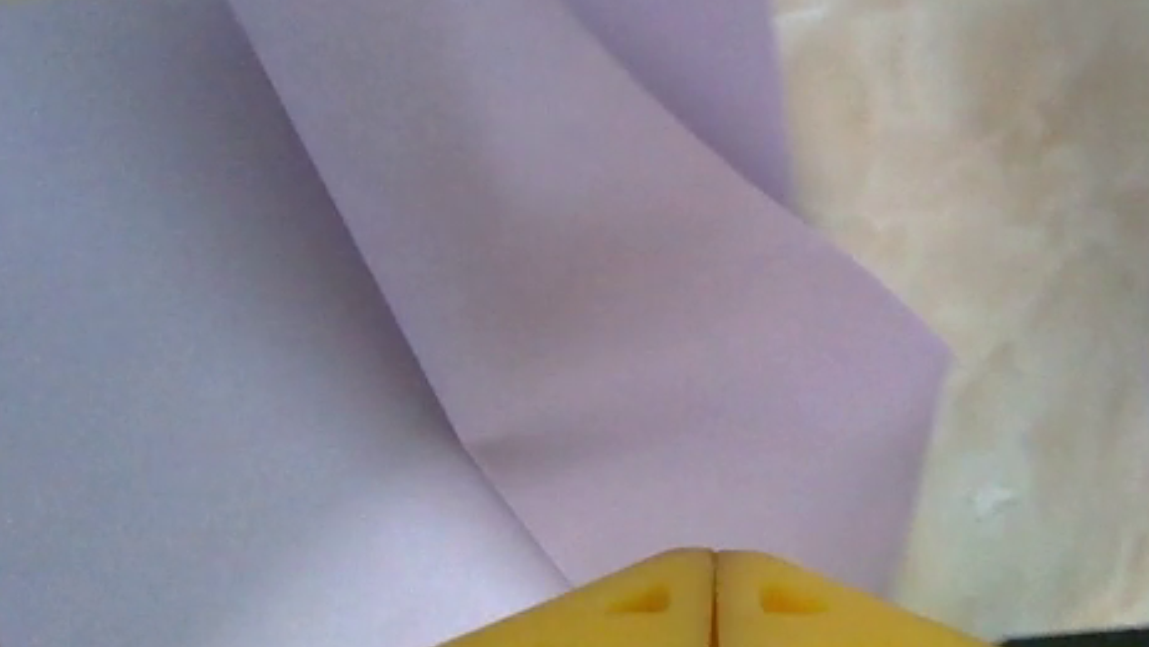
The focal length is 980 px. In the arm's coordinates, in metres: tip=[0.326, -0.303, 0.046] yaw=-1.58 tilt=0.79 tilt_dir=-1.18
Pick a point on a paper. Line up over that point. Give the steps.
Paper: pixel (302, 312)
Spot straight below the gripper: (536, 495)
Gap right in the picture ≈ -0.026 m
Gap up in the picture ≈ 0.027 m
Picture right, in the arm's axes = (cos(yaw), sin(yaw)) = (cos(-1.58), sin(-1.58)) = (-0.009, -1.000)
Picture up, in the arm's axes = (-sin(yaw), cos(yaw)) = (1.000, -0.009)
Move = gap right · picture right + gap up · picture up = -0.026 · (-0.009, -1.000) + 0.027 · (1.000, -0.009) = (0.027, 0.026) m
Goal = tip + move = (0.326, -0.303) + (0.027, 0.026) = (0.353, -0.277) m
Length of the move = √(0.027² + 0.026²) = 0.037 m
Lined up to begin with (within 0.02 m)? 0.037 ≥ 0.02, so no
